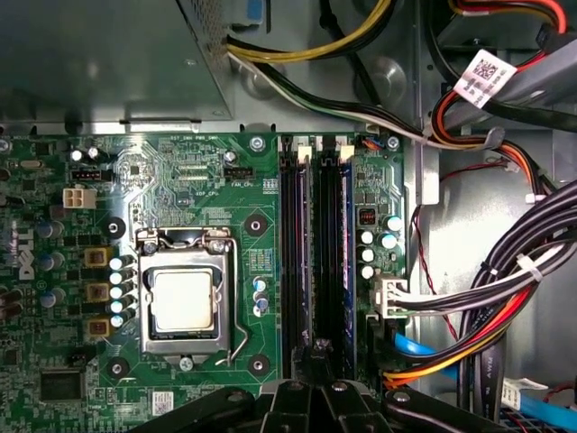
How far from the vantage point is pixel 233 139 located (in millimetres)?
190

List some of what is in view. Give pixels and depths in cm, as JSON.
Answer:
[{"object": "socket", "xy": [185, 300], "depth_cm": 18.4}]

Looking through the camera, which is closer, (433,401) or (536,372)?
(433,401)

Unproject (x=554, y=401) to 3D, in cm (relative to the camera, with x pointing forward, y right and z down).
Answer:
(19.7, 14.9, 10.1)

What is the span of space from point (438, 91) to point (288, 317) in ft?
0.486

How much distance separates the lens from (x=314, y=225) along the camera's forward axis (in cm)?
18.5

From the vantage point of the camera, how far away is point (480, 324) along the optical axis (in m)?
0.146

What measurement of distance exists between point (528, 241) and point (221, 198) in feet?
0.466

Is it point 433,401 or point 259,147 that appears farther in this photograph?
point 259,147

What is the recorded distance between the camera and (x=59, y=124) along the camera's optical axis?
19.6 cm

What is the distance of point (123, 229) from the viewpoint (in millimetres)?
188

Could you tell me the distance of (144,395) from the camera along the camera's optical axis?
0.189 m

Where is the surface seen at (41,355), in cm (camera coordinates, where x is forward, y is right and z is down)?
(18.7, -13.1, 7.1)

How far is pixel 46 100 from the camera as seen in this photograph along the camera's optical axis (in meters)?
0.161

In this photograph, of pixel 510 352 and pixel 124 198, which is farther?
pixel 510 352

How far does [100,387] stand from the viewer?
0.619ft

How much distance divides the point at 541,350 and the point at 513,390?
7.9 cm

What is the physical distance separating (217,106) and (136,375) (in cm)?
14.7
